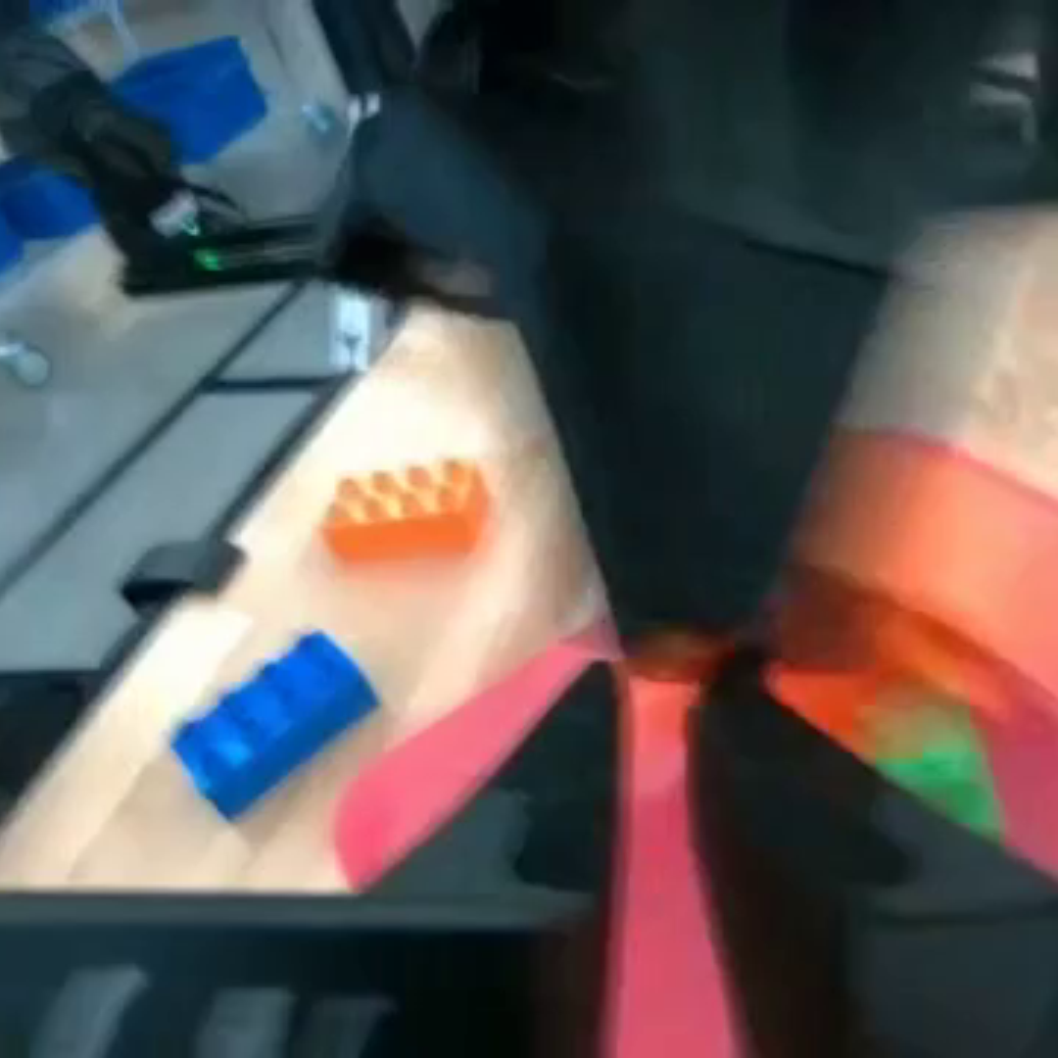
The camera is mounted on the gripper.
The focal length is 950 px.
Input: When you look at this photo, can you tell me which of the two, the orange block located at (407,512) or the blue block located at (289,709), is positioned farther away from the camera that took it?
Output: The orange block
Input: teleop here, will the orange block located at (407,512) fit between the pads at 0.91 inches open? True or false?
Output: False
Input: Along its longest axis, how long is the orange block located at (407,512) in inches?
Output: 3 inches
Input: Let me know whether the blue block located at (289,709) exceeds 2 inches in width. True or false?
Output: False
